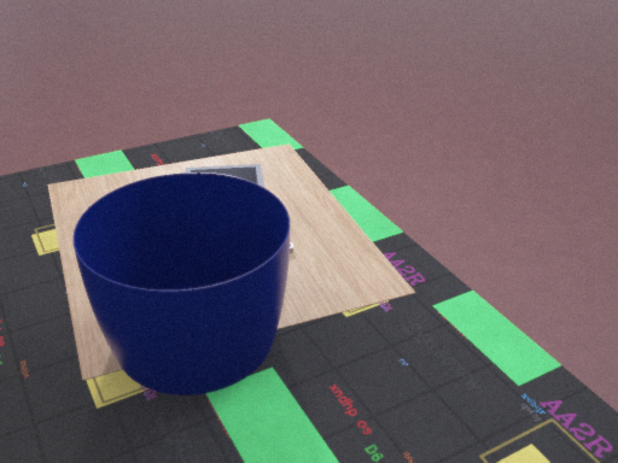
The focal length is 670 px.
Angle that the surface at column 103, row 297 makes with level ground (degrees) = 88
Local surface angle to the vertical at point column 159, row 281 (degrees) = 13
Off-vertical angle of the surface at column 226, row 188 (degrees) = 1
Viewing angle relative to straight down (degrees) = 56
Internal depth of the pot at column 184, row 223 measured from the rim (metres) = 0.111
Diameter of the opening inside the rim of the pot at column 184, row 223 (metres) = 0.160
